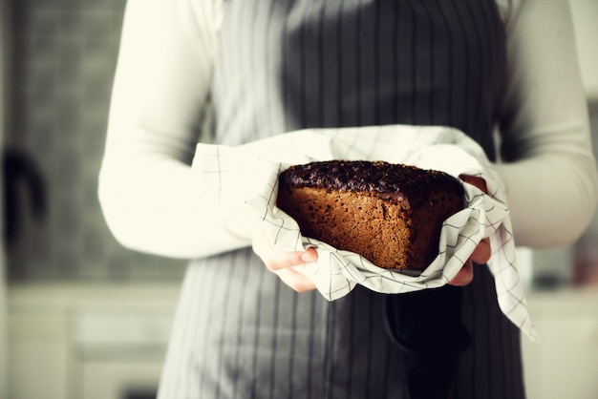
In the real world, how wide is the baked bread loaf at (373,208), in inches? about 3.8 inches
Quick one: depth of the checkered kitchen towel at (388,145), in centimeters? about 104.8 centimeters
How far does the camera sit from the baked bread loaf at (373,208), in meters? about 0.971 meters
